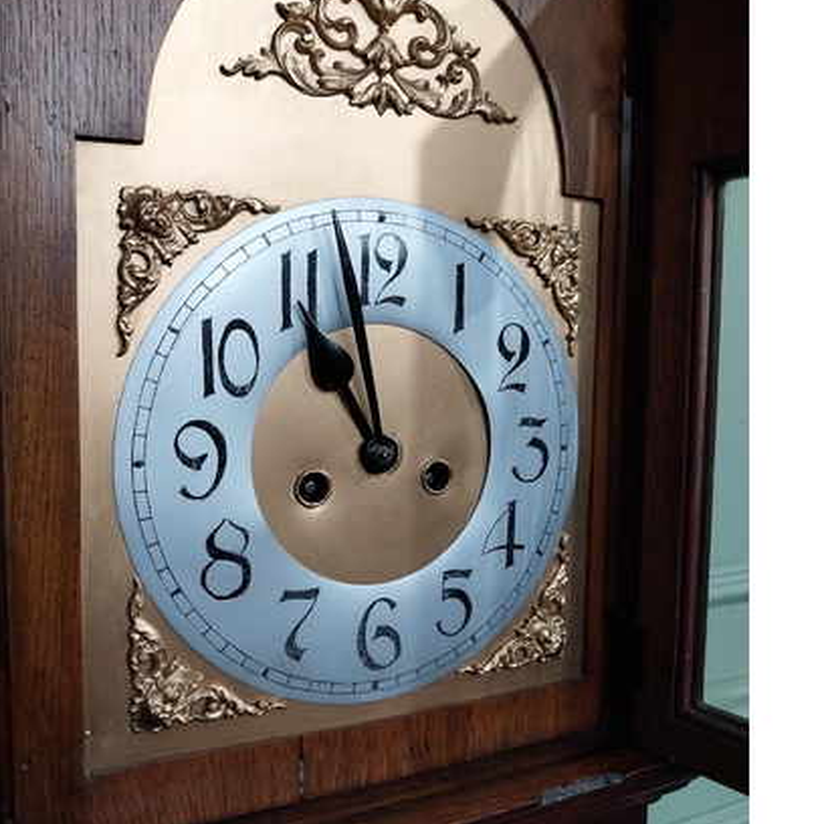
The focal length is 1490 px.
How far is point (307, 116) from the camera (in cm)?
71.5
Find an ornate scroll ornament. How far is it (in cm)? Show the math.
Pixel: (374, 53)
Edge pixels: (275, 31), (513, 118)
Size in pixels = √((513 - 275)² + (118 - 31)²) = 253 px
Actual size ≈ 12.4 cm
Distance from the camera = focal length · actual size / size in pixels = 1490 · 12.4 / 253 = 73.0 cm
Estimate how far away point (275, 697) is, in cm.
72.8
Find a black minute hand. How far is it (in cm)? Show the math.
Pixel: (378, 443)
Edge pixels: (336, 211), (382, 471)
Size in pixels = √((382 - 336)² + (471 - 211)²) = 264 px
Actual size ≈ 13.0 cm
Distance from the camera = focal length · actual size / size in pixels = 1490 · 13.0 / 264 = 73.4 cm
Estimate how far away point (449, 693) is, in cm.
77.4
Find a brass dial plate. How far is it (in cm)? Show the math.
Pixel: (356, 495)
Edge pixels: (295, 558), (453, 360)
Size in pixels = √((453 - 295)² + (558 - 360)²) = 253 px
Actual size ≈ 12.6 cm
Distance from the camera = focal length · actual size / size in pixels = 1490 · 12.6 / 253 = 74.2 cm
